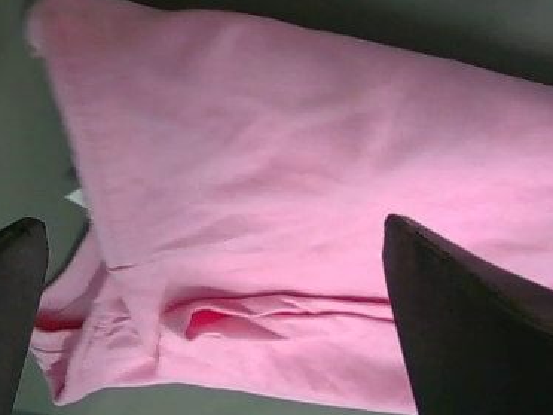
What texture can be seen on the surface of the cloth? Wrinkles and creases
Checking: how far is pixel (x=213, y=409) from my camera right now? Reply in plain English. Somewhere near 0.361 meters.
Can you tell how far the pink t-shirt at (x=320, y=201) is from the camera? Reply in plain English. The depth is 0.185 meters.
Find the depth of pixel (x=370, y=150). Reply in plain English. 0.166 meters or so.
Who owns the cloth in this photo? The photo doesn't show who owns it, so I can't tell.
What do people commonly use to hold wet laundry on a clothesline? Clothes pegs
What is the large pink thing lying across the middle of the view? It is a piece of soft fabric, probably a folded garment.
